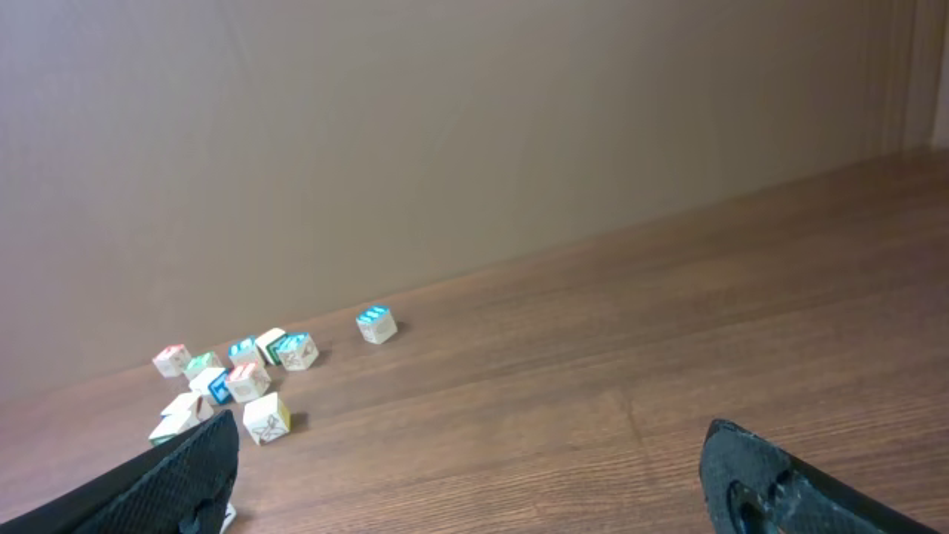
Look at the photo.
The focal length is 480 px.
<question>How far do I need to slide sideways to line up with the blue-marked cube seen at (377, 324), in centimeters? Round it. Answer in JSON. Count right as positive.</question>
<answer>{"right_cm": -10}</answer>
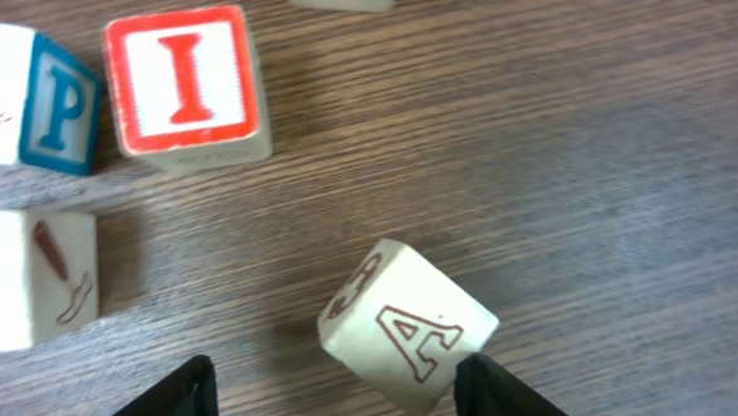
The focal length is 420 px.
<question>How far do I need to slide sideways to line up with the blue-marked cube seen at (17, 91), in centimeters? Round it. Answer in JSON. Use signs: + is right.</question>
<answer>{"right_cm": -7}</answer>
